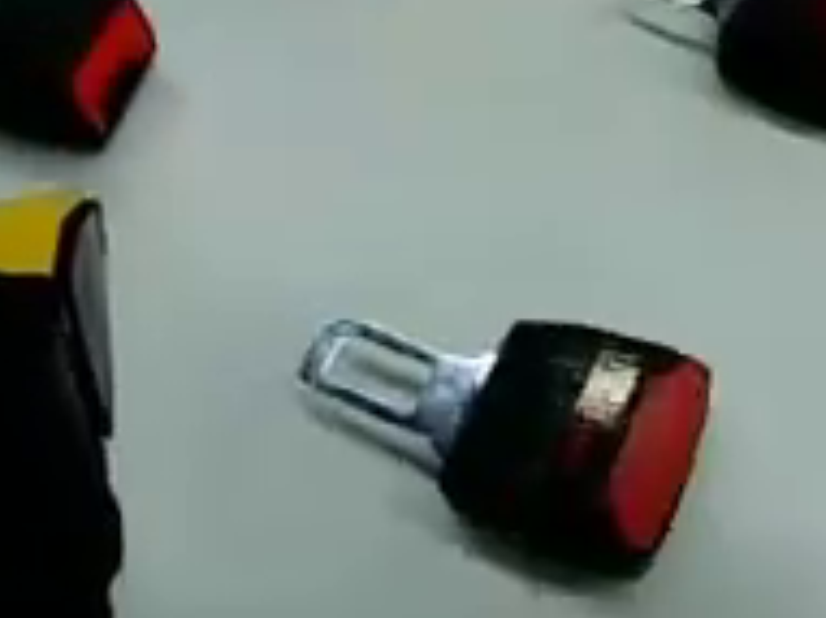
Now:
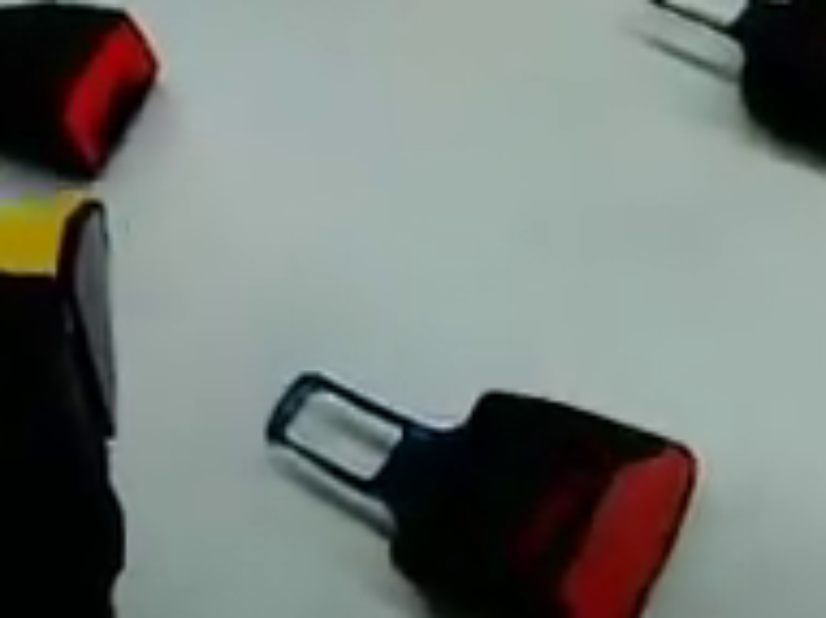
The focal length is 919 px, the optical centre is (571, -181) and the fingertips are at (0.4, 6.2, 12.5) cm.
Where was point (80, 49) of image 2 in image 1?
[83, 25]
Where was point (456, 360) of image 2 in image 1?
[472, 307]
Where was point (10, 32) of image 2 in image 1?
[10, 9]
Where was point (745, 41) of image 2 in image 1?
[719, 16]
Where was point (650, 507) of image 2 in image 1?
[677, 417]
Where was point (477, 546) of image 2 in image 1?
[512, 470]
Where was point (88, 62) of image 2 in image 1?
[93, 37]
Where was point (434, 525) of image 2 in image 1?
[478, 452]
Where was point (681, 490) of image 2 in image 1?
[699, 402]
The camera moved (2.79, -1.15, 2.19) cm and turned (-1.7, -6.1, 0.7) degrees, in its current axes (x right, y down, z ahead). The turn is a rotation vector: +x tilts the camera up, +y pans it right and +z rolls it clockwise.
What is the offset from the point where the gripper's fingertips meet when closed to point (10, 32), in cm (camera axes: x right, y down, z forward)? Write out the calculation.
Same point in image 1: (10, 9)
Lens distortion: large, but it has little effect on this depth
With the camera's turn undone = (10, 9) rotated by (1.7, 6.1, -0.7) degrees = (141, -23)
Shift in x = 141 − 10 = 131 px
Pixels from centre = 141 − 571 = -430 px
Depth = (focal length × move right − pixels from centre × move ahead) / shift = (919 × 2.79 − (-430) × 2.19) / 131 = (2564.01 − (-941.7)) / 131 = 3505.71 / 131 = 26.8 cm
Right of the camera ≈ -19.4 cm
Down from the camera ≈ 7.3 cm
Offset = (right, down, depth) − fingertips = (-19.4, 7.3, 26.8) − (0.4, 6.2, 12.5) = (-19.8, 1.1, 14.3) cm
If I closed now, would that point be between the fingertips? no
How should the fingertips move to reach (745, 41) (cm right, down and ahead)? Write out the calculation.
Same point in image 1: (719, 16)
Lens distortion: small
With the camera's turn undone = (719, 16) rotated by (1.7, 6.1, -0.7) degrees = (823, -11)
Shift in x = 823 − 745 = 78 px
Pixels from centre = 823 − 571 = 252 px
Depth = (focal length × move right − pixels from centre × move ahead) / shift = (919 × 2.79 − 252 × 2.19) / 78 = (2564.01 − 551.88) / 78 = 2012.13 / 78 = 25.8 cm
Right of the camera ≈ 5.0 cm
Down from the camera ≈ 6.4 cm
Offset = (right, down, depth) − fingertips = (5.0, 6.4, 25.8) − (0.4, 6.2, 12.5) = (4.6, 0.2, 13.3) cm
If I closed now, would that point be between the fingertips? no
